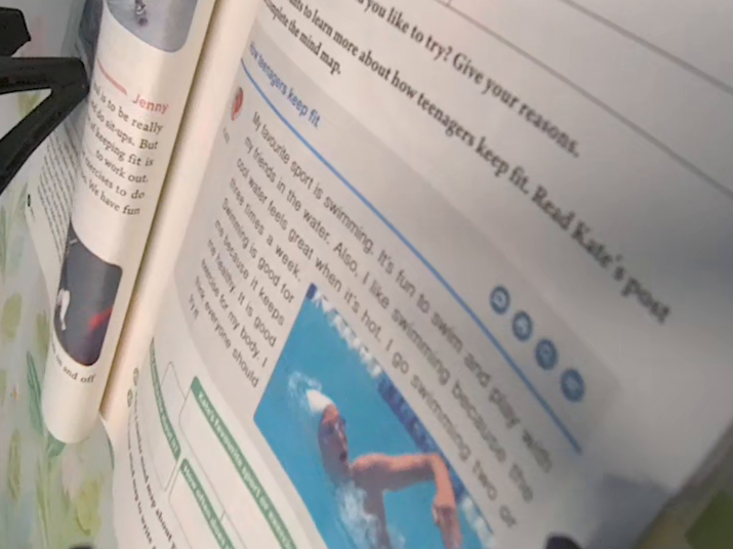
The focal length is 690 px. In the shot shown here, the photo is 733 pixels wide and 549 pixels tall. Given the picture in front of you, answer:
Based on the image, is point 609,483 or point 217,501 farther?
point 217,501

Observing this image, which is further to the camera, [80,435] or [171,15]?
[80,435]

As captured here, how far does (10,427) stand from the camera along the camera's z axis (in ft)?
1.328

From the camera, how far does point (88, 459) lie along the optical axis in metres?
0.302

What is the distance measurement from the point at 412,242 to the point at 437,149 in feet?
0.058

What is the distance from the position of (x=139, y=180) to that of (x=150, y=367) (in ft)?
0.189

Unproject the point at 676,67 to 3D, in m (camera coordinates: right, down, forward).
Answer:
(0.043, -0.028, 0.100)

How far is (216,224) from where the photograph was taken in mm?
196

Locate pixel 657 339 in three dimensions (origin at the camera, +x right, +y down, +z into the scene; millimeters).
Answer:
(41, 8, 106)

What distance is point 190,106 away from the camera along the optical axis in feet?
0.705

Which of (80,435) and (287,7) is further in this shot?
(80,435)

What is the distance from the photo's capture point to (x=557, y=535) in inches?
4.57

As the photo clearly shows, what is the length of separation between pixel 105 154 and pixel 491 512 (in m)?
0.154

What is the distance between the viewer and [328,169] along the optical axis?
156mm

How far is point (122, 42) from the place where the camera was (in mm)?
195

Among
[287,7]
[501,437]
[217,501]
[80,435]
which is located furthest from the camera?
[80,435]

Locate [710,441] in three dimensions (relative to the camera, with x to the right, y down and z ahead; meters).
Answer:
(0.046, 0.020, 0.103)

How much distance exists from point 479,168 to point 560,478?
0.161 ft

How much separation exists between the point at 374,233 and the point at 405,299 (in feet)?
0.049

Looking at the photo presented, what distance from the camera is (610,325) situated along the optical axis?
0.363ft

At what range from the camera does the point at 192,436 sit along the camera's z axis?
0.204 meters

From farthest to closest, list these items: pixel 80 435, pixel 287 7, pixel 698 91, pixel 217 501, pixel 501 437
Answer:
pixel 80 435 → pixel 217 501 → pixel 287 7 → pixel 501 437 → pixel 698 91

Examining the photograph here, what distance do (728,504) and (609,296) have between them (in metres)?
0.029
